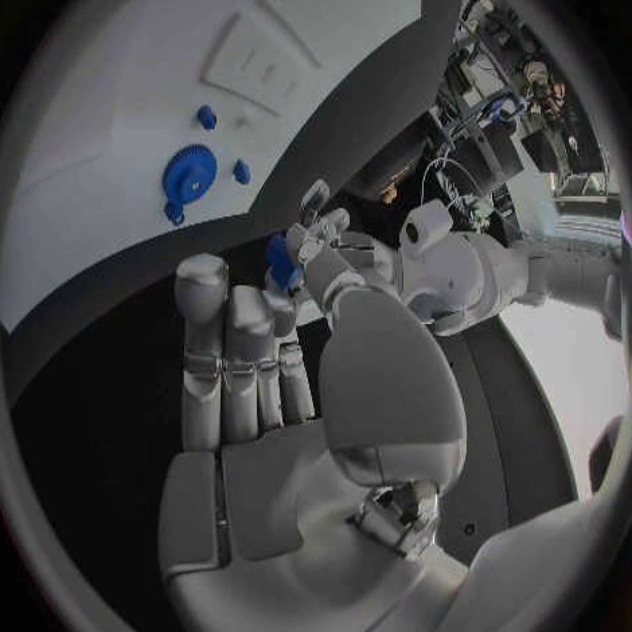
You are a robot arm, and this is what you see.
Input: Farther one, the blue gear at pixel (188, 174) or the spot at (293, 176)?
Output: spot at (293, 176)
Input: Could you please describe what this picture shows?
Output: A fisheye view shows grey and white robotic hands near a pale work surface bearing several blue parts, with a cluttered room in the background.
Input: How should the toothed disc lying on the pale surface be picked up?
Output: Grip it gently by opposite edges.
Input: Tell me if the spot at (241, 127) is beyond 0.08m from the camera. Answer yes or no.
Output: Yes
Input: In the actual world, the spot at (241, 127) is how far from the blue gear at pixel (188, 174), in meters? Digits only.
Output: 0.069
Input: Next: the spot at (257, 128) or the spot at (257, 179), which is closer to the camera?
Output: spot at (257, 128)
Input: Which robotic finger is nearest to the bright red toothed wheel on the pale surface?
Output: The toothed wheel on the pale surface is blue, not red.
